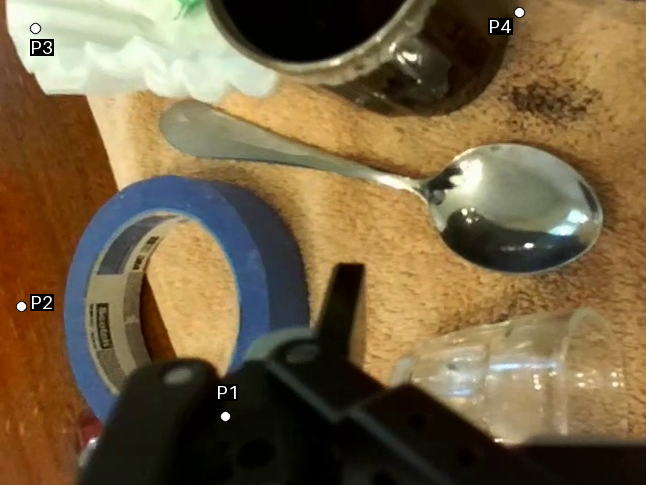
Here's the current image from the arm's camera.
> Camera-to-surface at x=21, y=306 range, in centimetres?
36.6
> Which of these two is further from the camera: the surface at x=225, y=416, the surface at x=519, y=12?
surface at x=519, y=12
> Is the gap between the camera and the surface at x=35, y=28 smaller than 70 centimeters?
Yes
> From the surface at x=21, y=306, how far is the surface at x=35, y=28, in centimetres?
14.5
